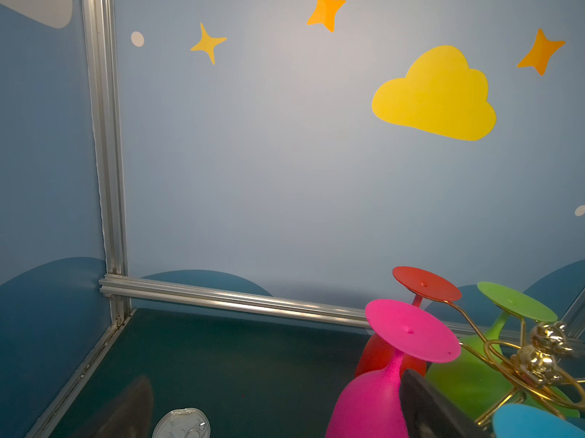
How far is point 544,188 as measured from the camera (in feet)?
1.94

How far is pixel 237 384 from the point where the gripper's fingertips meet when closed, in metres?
0.42

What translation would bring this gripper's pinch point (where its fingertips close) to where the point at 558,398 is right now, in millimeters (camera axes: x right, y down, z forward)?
(214, 70, 108)

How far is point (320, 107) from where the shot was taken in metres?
0.48

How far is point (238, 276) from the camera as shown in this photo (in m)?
0.57

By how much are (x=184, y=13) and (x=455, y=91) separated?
1.606 feet

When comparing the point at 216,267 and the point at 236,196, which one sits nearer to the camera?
the point at 236,196

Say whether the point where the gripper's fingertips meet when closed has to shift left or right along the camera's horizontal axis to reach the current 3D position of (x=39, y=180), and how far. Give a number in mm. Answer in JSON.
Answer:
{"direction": "left", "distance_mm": 362}

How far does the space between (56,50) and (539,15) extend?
0.76m

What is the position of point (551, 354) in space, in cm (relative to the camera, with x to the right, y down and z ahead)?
(20.4, 10.0, 20.3)

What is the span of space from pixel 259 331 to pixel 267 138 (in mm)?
397

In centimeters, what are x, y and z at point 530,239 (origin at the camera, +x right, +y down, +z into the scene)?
(56.0, 5.0, 63.1)

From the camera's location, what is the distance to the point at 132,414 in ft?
0.23

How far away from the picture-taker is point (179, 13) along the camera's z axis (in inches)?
16.28

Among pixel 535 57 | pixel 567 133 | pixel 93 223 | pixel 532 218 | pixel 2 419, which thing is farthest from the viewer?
pixel 532 218

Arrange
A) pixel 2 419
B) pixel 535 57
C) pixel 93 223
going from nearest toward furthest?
pixel 2 419
pixel 93 223
pixel 535 57

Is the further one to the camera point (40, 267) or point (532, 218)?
point (532, 218)

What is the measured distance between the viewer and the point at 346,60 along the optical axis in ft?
1.53

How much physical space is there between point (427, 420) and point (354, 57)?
0.51 meters

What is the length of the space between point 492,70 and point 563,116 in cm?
18.1

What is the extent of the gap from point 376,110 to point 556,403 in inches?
17.43

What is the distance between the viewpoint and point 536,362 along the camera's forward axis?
204 millimetres

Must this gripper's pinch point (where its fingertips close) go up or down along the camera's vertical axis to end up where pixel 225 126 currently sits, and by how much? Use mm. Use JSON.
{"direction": "up", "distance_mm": 218}

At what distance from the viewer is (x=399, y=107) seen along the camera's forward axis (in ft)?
1.65

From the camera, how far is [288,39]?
0.44 m

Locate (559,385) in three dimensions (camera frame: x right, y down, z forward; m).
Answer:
(0.208, 0.121, 0.199)

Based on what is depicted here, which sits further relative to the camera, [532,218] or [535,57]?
[532,218]
